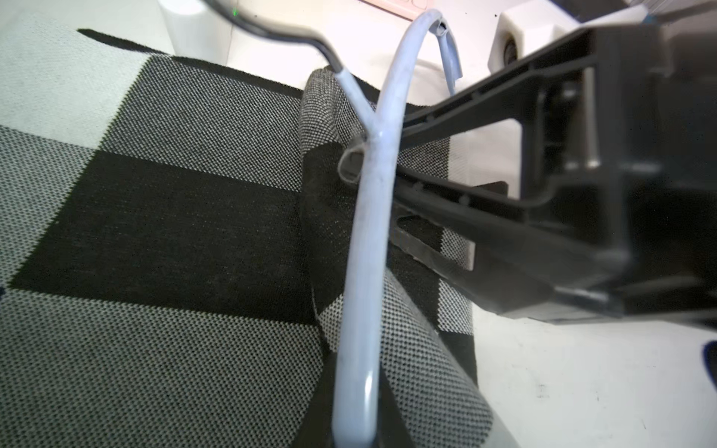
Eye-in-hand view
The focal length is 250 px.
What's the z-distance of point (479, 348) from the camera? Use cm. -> About 16.1 cm from the camera.
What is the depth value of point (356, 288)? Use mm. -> Around 68 mm.
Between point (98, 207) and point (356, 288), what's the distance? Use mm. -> Approximately 153 mm.
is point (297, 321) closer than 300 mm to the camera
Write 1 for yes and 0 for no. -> 1
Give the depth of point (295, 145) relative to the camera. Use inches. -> Maybe 6.9 in.
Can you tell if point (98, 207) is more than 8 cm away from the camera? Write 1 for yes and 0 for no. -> 1
